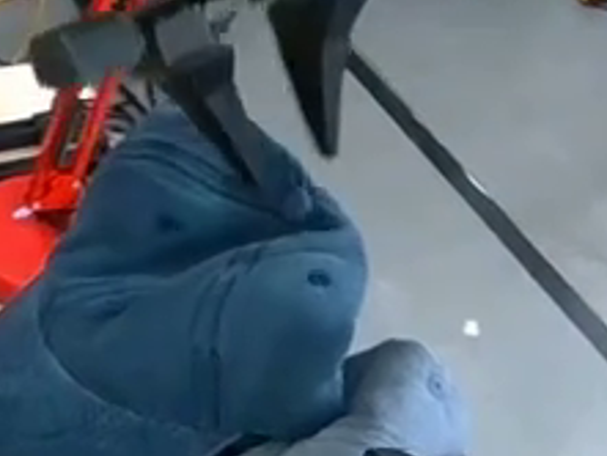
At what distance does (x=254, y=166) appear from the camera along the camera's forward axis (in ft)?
1.360

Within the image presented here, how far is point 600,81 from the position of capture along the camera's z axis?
297.3cm

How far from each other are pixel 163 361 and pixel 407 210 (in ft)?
6.423

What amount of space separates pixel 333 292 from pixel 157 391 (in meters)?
0.089

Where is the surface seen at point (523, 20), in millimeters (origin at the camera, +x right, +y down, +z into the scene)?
(659, -642, 3126)

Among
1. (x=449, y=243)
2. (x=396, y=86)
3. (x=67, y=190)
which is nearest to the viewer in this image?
(x=67, y=190)

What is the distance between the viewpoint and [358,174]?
93.66 inches

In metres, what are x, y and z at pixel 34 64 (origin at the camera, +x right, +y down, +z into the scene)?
(-0.105, -0.064, 0.343)

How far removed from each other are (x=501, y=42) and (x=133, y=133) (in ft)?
8.761

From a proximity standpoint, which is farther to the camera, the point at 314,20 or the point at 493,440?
the point at 493,440

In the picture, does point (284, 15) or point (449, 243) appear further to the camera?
point (449, 243)

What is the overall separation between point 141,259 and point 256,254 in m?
0.067

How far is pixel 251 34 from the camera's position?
2721 mm

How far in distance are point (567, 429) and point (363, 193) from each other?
73.5 centimetres

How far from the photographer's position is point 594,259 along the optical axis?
93.21 inches

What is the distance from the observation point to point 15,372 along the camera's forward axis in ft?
1.372

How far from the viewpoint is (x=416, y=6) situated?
304.7cm

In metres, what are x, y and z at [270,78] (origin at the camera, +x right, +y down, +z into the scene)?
(-0.106, -0.413, 2.594)

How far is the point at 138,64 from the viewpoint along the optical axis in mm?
360

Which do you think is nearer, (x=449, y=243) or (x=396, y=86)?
(x=449, y=243)

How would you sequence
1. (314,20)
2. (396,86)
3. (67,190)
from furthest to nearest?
1. (396,86)
2. (67,190)
3. (314,20)

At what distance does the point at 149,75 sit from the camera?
0.367 m

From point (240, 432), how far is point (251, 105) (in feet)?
7.022
